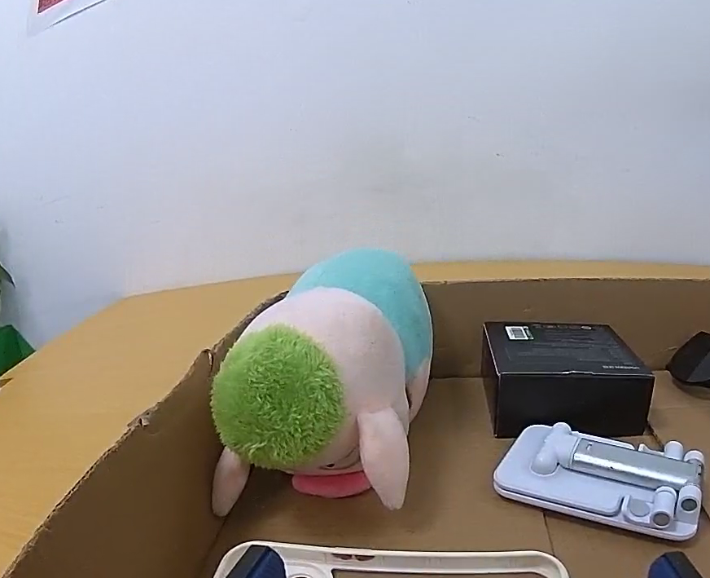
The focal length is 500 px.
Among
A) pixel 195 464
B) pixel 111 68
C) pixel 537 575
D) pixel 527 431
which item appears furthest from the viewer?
pixel 111 68

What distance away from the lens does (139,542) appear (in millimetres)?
170

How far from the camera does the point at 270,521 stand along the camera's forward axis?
0.236 metres

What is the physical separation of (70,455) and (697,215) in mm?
1024

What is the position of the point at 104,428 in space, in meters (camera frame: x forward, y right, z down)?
(0.384, -0.221, 0.103)

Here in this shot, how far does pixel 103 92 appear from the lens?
875 millimetres

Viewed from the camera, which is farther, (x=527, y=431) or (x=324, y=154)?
(x=324, y=154)

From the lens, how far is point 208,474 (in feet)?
0.764

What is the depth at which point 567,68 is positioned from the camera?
0.772 m

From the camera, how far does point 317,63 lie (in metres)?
0.826

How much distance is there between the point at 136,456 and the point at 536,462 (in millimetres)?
188

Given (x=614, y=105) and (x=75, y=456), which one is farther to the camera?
(x=614, y=105)

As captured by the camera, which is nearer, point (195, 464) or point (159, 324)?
point (195, 464)

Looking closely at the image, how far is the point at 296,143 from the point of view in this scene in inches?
34.01

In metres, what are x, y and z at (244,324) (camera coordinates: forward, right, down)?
(0.312, -0.070, 0.020)

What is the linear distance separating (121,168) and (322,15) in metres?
0.463

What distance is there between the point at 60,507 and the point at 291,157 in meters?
0.794

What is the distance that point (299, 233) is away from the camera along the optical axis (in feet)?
2.957

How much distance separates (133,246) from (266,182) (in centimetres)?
30.3

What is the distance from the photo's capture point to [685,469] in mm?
193

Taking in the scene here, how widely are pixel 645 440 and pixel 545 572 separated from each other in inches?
5.38

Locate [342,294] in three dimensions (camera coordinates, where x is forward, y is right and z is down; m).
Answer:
(0.270, -0.007, 0.003)

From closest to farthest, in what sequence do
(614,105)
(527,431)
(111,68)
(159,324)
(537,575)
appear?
(537,575), (527,431), (159,324), (614,105), (111,68)
